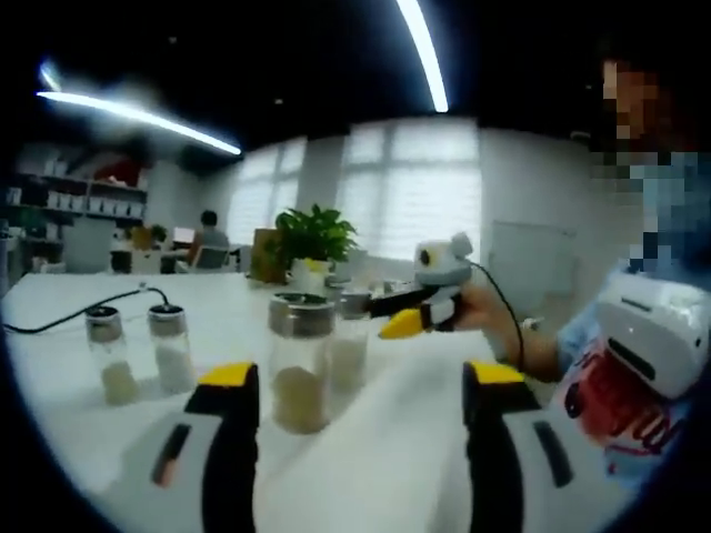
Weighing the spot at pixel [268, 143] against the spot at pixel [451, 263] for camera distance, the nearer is the spot at pixel [451, 263].
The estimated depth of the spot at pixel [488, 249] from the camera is 2.1 m.
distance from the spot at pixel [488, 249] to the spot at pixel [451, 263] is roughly 2.1 m
